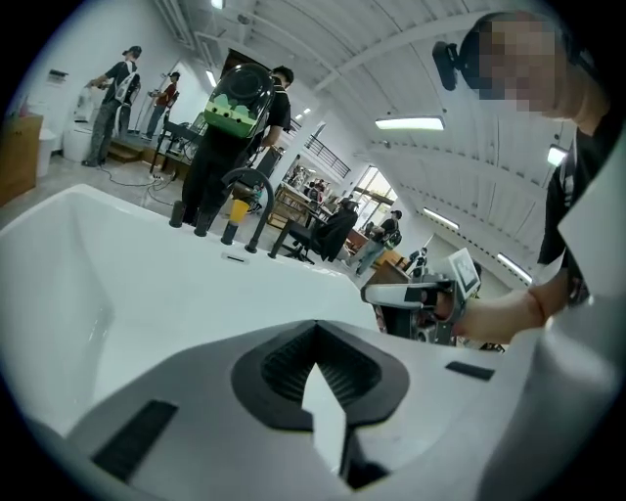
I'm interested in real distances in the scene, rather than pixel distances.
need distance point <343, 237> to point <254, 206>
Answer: 174 centimetres.
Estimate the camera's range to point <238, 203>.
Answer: 183 centimetres.
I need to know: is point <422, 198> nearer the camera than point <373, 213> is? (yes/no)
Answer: Yes.
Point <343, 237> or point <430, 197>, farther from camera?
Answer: Point <430, 197>.
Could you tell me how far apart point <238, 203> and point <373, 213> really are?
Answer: 408 centimetres.
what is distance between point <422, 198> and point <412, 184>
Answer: 51 centimetres.
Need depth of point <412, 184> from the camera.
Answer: 347 centimetres.
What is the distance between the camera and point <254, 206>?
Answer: 248 centimetres.
